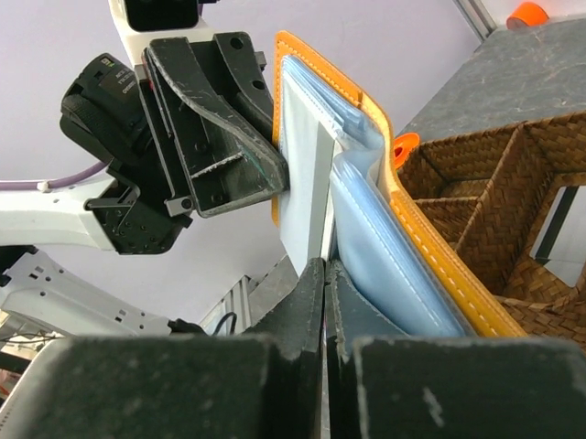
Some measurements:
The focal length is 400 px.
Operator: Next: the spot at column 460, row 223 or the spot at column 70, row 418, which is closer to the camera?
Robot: spot at column 70, row 418
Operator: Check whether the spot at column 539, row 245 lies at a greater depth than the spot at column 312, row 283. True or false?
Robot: True.
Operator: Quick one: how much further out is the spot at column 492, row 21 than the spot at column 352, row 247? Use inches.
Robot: 24.6
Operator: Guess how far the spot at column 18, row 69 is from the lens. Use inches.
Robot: 26.9
